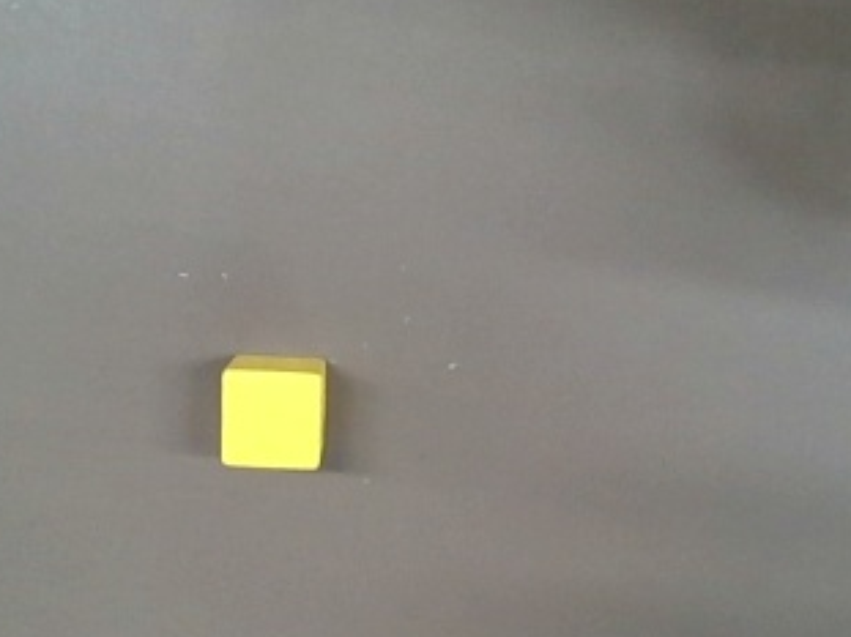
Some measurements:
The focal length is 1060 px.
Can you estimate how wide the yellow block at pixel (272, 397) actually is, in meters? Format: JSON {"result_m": 0.050}
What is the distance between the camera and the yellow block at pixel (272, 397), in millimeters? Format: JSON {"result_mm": 521}
